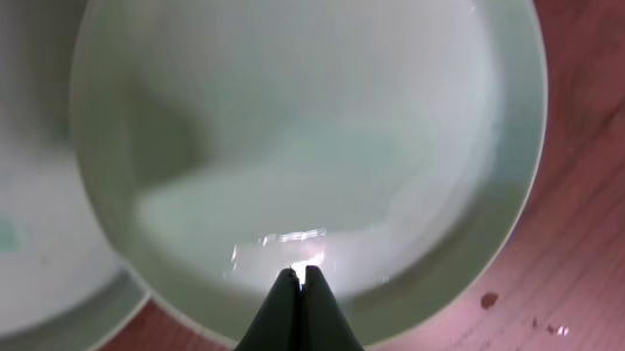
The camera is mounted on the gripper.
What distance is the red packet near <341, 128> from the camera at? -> There isn't a red packet in this view.
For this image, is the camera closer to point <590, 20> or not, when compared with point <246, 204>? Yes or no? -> No.
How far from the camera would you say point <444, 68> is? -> Roughly 170 millimeters from the viewpoint.
